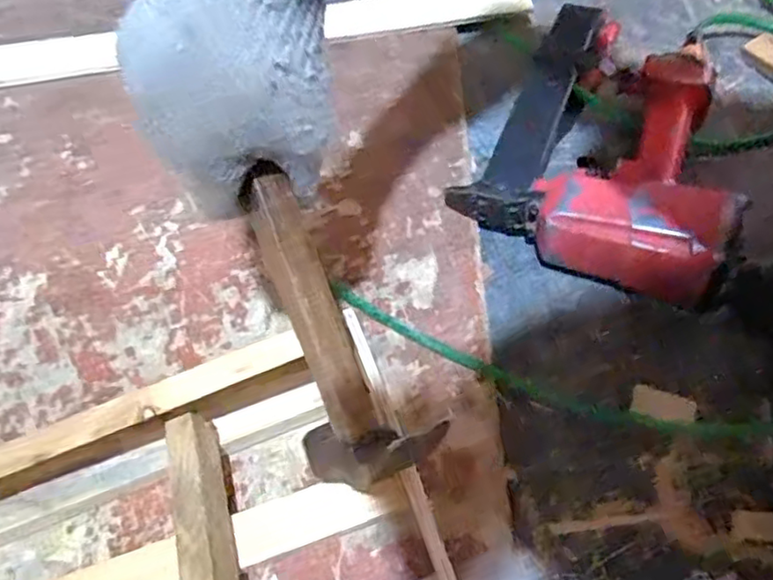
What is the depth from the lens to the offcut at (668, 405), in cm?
47.3
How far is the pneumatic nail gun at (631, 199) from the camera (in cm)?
57.2
